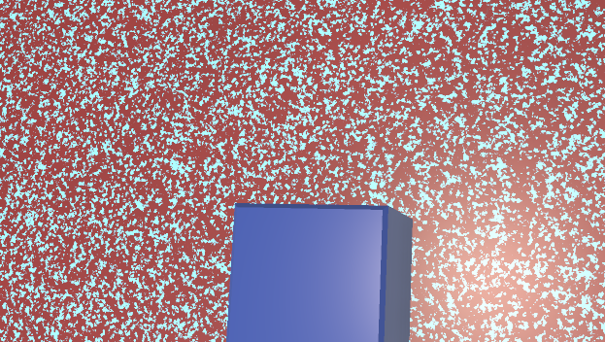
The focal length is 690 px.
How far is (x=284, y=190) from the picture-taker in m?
0.231

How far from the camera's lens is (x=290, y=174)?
23.1 cm

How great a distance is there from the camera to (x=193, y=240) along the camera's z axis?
0.781 ft

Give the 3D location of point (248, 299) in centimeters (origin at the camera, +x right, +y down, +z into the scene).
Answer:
(-1.5, 3.4, 18.3)

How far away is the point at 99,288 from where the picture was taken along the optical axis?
0.809 ft

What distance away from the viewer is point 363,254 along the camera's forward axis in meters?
0.175

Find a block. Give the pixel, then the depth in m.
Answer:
(319,288), 0.177 m

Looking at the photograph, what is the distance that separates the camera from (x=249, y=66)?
0.242 meters

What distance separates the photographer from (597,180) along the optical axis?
201 mm

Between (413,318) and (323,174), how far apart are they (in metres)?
0.055

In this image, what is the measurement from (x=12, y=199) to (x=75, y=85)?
0.050 metres

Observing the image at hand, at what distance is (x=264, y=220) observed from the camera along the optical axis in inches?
7.29

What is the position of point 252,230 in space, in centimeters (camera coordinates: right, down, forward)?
(-1.4, 1.6, 18.6)

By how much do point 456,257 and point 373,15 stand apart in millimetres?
85
